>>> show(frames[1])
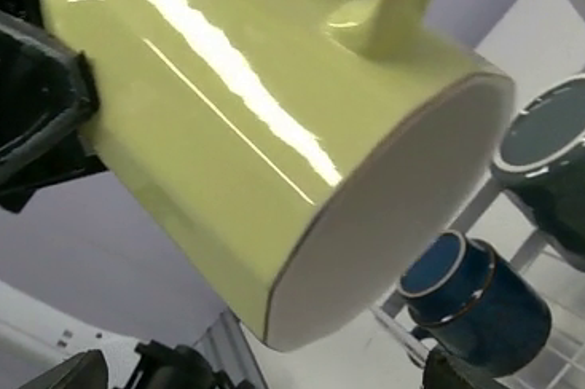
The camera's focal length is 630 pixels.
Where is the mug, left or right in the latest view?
right
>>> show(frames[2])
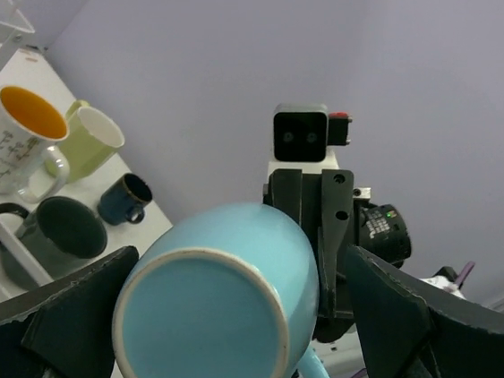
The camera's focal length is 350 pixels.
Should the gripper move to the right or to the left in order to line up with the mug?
left
